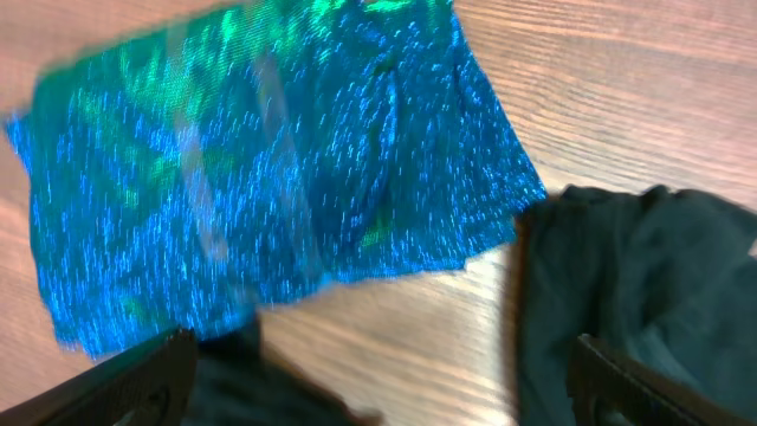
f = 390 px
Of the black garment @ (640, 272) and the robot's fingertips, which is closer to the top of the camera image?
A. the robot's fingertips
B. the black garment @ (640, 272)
B
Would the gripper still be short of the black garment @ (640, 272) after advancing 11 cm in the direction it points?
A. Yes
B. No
B
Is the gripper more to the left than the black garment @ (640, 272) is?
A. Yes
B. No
A
